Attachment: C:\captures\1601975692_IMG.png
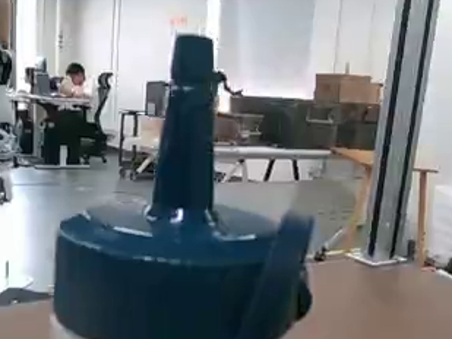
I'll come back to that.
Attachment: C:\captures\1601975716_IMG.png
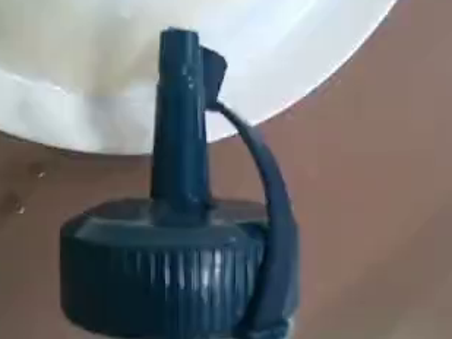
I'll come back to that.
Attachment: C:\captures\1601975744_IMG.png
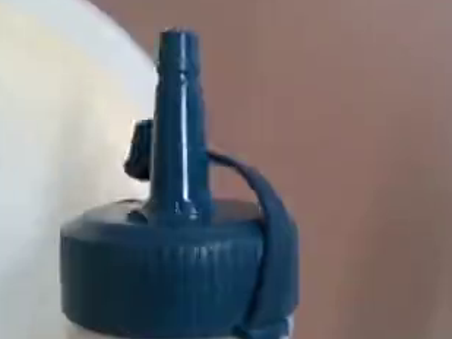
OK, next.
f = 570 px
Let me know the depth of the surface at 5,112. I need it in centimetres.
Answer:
21 cm
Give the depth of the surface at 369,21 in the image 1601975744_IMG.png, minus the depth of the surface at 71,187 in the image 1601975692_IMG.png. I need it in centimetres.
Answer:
-484 cm
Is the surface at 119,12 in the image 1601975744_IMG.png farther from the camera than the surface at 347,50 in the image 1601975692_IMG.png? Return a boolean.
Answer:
false
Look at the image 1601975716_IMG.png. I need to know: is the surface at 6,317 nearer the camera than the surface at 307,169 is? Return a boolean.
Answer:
true
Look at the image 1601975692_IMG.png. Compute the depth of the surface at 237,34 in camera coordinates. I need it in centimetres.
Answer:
561 cm
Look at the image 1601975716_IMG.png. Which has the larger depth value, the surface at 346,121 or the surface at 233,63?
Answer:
the surface at 346,121
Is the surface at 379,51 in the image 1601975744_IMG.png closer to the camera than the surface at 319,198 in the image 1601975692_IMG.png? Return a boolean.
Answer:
true
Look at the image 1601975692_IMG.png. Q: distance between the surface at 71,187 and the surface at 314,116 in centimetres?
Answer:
311 cm
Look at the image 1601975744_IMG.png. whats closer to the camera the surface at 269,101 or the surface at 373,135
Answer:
the surface at 269,101
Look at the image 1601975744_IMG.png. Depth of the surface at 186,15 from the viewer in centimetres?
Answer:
27 cm
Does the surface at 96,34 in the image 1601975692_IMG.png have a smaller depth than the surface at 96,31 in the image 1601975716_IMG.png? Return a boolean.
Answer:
false
